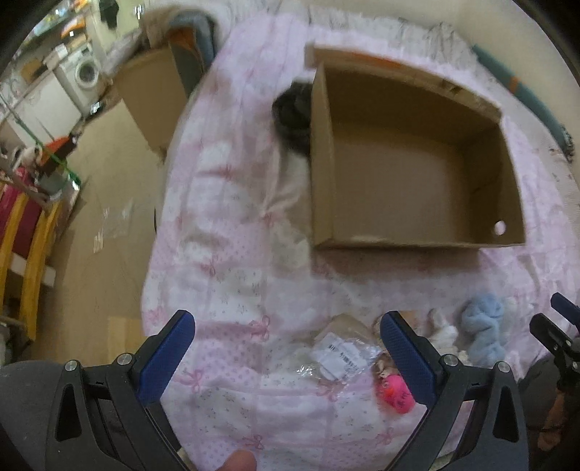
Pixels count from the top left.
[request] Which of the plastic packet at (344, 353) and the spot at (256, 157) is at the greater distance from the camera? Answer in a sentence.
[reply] The spot at (256, 157) is further.
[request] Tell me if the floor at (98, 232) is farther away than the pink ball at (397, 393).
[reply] yep
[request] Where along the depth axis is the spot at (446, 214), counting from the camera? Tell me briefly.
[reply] About 26.1 cm from the camera.
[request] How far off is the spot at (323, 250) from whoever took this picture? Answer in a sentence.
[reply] It's 24.4 cm away.
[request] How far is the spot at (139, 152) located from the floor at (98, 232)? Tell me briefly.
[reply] Just about 50.7 cm.
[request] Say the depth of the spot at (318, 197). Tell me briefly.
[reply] Approximately 21.7 cm.
